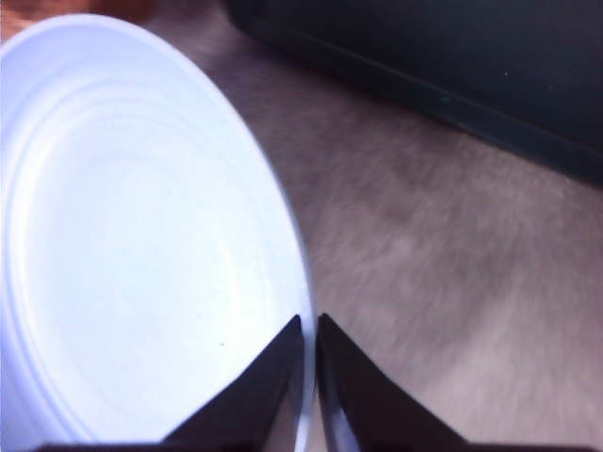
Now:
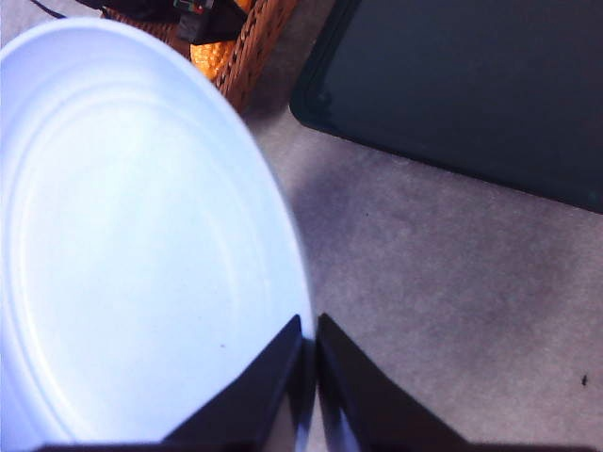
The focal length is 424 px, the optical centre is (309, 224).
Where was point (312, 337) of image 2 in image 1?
on the gripper
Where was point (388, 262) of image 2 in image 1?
[376, 288]
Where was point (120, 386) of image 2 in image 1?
out of view
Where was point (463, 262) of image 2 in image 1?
[495, 307]
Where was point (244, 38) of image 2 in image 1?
out of view
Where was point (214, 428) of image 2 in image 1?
on the gripper
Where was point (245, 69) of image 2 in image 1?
out of view
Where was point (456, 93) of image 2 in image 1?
out of view
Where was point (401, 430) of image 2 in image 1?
on the gripper
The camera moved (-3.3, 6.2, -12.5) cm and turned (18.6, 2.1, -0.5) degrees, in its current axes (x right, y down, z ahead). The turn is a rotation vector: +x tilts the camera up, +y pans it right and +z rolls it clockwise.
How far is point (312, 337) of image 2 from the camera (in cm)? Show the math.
In image 1: it moves with the camera, so can't triangulate
Depth ≈ 10.4 cm
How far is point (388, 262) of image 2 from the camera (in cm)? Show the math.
In image 1: (376, 288)
Lens distortion: small
Corrected for the turn = (376, 288) rotated by (-18.6, -2.1, 0.5) degrees = (365, 442)
Disparity in y = 442 - 262 = 180 px
Pixels from centre = 442 - 224 = 218 px
Depth = (focal length · move down - pixels from centre · move ahead) / disparity = (424 · 6.2 - 218 · (-12.5)) / 180 = (2628.8 - (-2725)) / 180 = 5353.8 / 180 = 29.7 cm
